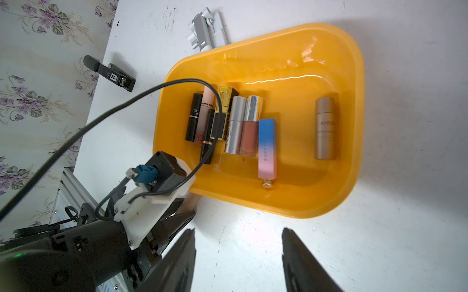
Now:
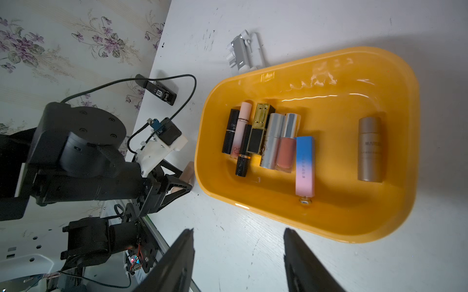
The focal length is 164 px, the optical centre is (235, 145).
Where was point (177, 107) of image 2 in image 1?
[136, 94]
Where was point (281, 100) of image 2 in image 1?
[244, 84]
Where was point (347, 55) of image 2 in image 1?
[302, 32]
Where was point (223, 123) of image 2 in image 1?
[186, 109]
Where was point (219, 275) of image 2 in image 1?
hidden
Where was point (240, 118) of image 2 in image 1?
[203, 103]
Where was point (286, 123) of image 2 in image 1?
[249, 105]
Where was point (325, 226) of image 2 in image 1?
[284, 205]
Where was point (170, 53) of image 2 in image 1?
[126, 32]
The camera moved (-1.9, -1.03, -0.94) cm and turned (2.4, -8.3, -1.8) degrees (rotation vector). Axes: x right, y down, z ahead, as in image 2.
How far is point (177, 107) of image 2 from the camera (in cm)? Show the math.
In image 1: (136, 94)
Lens distortion: small
Without the rotation = (136, 94) rotated by (-2.4, 8.3, 1.8) degrees = (168, 102)
Parallax in x = 168 - 177 = -9 px, too small to triangulate
Depth by eye ≈ 43.6 cm
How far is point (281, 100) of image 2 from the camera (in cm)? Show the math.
In image 1: (244, 84)
Lens distortion: small
Without the rotation = (244, 84) rotated by (-2.4, 8.3, 1.8) degrees = (270, 91)
Parallax in x = 270 - 281 = -11 px
Pixels from centre = 270 - 235 = 35 px
Depth = (focal length * move right - pixels from centre * move ahead) / parallax = (164 * (-1.9) - 35 * (-0.94)) / (-11) = (-311.6 - (-32.9)) / (-11) = -278.7 / (-11) = 25.3 cm
